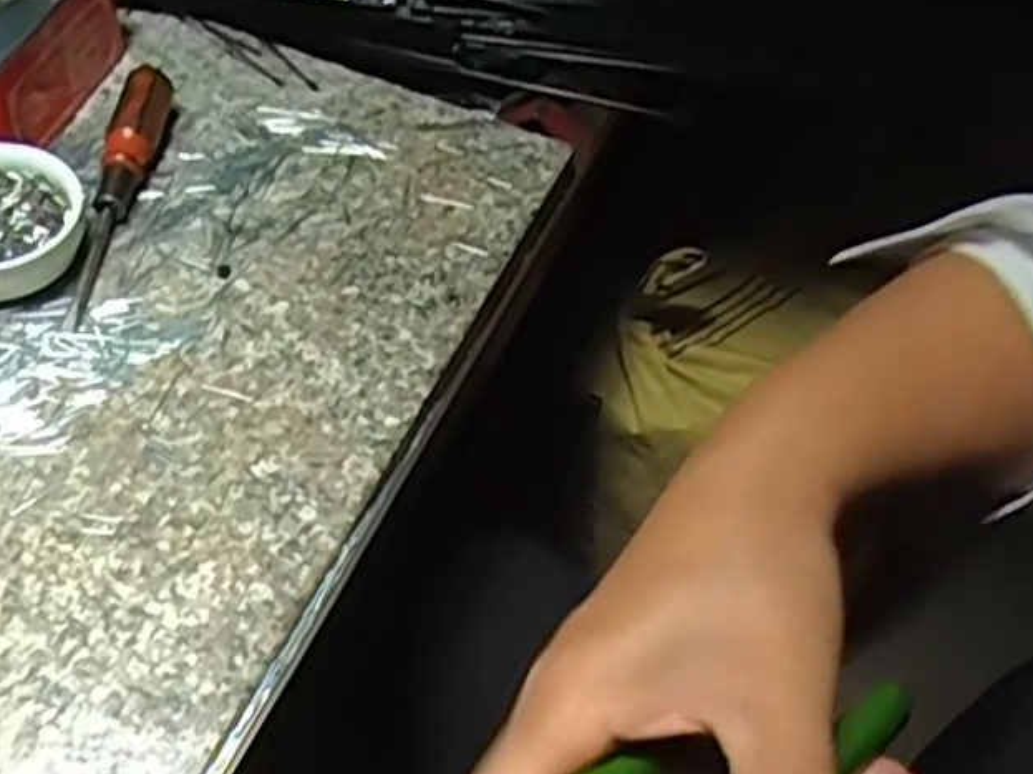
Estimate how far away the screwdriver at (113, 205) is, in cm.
42.5
